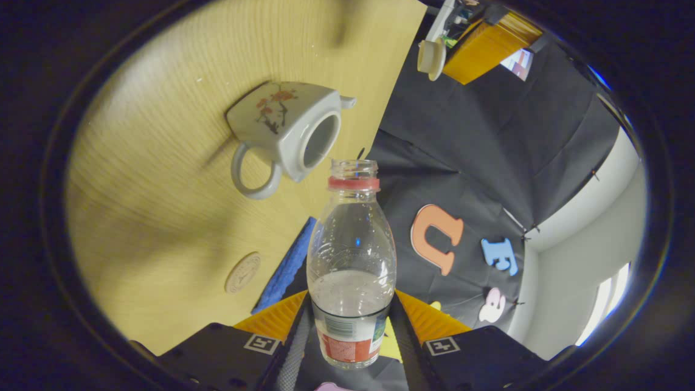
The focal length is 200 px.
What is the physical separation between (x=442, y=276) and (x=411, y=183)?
0.568 m

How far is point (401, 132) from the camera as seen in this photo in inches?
42.12

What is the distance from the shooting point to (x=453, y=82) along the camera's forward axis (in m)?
0.799

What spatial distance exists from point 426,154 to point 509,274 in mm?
1171

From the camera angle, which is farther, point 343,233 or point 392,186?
point 392,186

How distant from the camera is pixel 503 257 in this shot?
0.982 metres

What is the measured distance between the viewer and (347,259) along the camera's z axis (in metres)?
0.106

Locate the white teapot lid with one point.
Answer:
[431, 58]

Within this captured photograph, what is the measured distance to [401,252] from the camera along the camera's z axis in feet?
2.585

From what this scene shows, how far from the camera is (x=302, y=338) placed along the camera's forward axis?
0.290 ft

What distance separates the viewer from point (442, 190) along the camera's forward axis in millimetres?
1043

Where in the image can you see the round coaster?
(243,272)

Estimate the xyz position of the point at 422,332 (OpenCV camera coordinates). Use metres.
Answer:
(0.039, 0.081, 0.072)

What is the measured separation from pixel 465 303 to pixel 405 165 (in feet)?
3.149

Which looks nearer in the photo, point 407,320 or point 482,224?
point 407,320

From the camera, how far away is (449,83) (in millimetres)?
802

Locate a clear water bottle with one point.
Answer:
[351, 270]

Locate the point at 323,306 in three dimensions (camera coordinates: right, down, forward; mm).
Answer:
(-16, 80, 105)

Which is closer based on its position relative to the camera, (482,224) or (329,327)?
(329,327)

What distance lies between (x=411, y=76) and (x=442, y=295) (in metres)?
1.263
